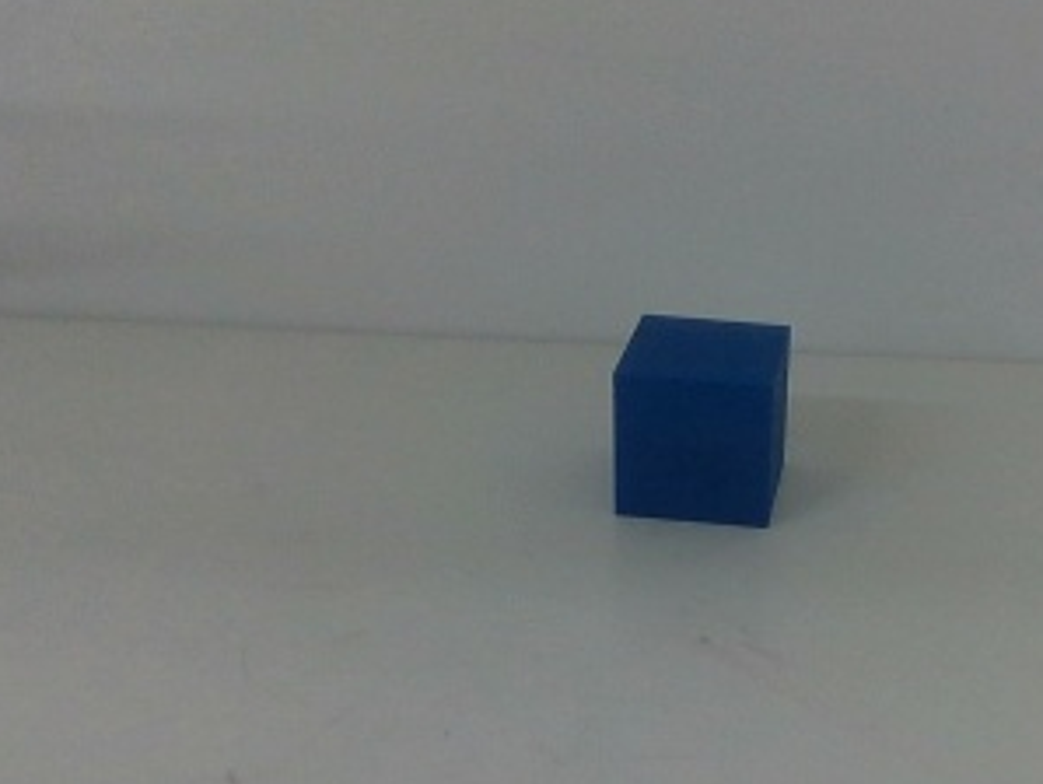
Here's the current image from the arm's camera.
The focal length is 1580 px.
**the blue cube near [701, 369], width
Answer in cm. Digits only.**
5.2

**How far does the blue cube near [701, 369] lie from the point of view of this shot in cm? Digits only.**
48.7

